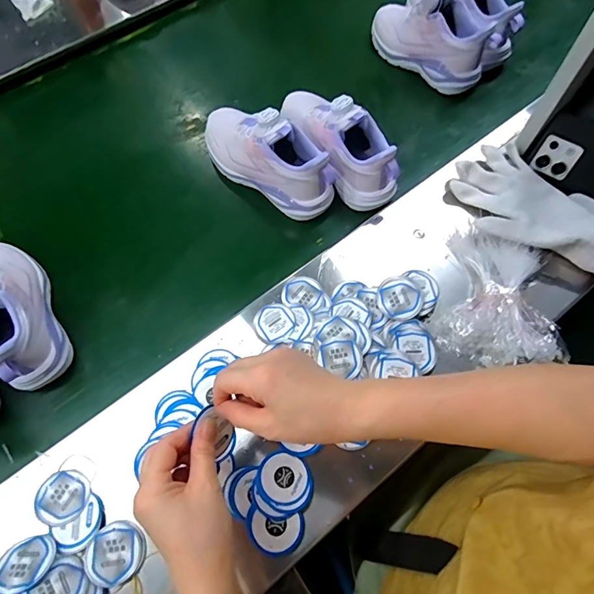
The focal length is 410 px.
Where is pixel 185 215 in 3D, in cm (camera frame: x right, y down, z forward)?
(-15.2, -11.1, 55.5)

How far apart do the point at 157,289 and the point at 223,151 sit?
0.210 m

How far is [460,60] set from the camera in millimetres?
604

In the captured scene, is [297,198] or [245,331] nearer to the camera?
[245,331]

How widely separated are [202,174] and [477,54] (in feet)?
1.449

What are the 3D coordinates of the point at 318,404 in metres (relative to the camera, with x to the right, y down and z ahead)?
(0.016, 0.081, 0.305)

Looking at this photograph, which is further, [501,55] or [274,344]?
[501,55]

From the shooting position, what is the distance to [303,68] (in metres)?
0.966

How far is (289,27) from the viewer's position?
91.8 centimetres

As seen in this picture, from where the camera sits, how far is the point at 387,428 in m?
0.306

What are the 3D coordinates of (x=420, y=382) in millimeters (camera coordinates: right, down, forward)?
(96, 67, 316)

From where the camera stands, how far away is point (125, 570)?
0.369 meters

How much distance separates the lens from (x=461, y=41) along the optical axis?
589mm

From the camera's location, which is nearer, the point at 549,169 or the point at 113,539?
the point at 113,539

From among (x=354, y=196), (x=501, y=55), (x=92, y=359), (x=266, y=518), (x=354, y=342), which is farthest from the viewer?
(x=501, y=55)

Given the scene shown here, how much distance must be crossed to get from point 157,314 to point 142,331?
0.089 feet

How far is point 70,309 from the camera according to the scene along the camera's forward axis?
508mm

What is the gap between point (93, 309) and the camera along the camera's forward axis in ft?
1.667

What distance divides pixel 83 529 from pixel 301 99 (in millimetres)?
594

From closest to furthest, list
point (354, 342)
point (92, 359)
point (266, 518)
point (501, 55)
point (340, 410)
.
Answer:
1. point (340, 410)
2. point (266, 518)
3. point (354, 342)
4. point (92, 359)
5. point (501, 55)

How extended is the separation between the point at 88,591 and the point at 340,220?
49.2cm

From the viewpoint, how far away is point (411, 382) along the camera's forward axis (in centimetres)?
31.7

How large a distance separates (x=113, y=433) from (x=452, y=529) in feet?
1.178
